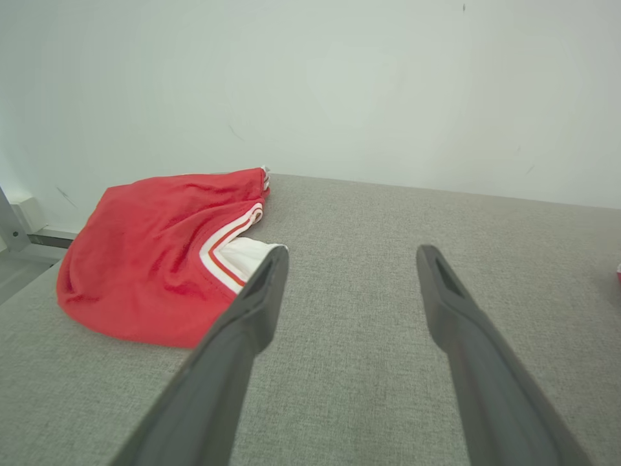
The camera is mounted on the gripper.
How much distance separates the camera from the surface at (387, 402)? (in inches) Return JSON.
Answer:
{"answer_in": 7.3}
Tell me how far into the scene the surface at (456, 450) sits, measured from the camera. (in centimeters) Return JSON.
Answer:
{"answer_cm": 16.0}
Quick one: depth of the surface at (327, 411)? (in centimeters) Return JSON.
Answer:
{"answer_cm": 18.4}
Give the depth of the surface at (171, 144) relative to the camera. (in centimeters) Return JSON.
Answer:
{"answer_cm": 71.6}
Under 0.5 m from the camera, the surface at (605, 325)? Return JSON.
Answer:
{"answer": true}
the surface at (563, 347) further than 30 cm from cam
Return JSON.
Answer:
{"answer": false}
